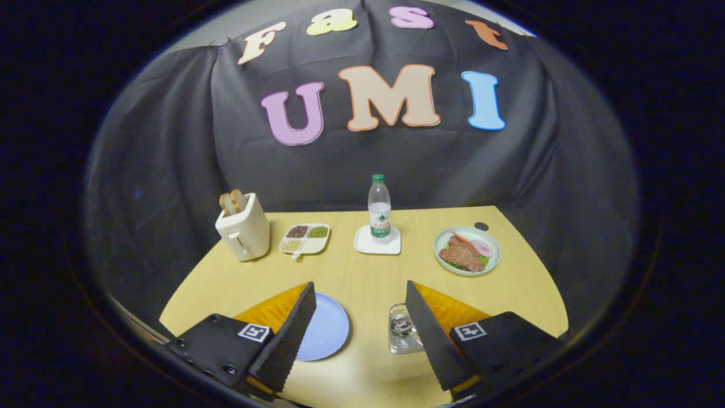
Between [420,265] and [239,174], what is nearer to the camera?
[420,265]

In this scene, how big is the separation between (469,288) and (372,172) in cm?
54.9

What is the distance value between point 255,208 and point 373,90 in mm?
613

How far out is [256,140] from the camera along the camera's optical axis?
690 mm

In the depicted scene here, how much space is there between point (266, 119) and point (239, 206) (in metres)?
0.425

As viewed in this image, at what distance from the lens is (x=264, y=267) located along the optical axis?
1.595ft

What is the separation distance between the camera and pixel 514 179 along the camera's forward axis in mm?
604

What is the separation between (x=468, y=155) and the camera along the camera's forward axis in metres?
0.607

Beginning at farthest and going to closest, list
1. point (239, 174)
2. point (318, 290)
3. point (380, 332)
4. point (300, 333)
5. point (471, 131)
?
point (239, 174)
point (471, 131)
point (318, 290)
point (380, 332)
point (300, 333)

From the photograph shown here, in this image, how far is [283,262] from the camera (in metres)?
0.507

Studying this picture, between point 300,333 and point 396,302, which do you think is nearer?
point 300,333

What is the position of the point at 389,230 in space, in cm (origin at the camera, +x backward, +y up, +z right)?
(-53.6, -8.6, 7.7)

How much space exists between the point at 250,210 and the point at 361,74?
2.112 ft

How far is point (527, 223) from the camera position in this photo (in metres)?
0.553

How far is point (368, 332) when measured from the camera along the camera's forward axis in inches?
11.53

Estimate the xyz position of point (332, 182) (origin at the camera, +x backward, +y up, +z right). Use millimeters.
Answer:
(-751, 98, -119)

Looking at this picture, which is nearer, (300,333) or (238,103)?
(300,333)

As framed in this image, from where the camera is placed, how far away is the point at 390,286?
1.318 feet

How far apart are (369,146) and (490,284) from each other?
0.626 metres

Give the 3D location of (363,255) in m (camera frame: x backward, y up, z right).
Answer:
(-0.510, -0.163, 0.004)

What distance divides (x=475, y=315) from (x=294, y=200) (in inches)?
32.96

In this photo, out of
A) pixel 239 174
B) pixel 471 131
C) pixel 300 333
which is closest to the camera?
pixel 300 333

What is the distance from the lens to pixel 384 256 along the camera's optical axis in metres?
0.498
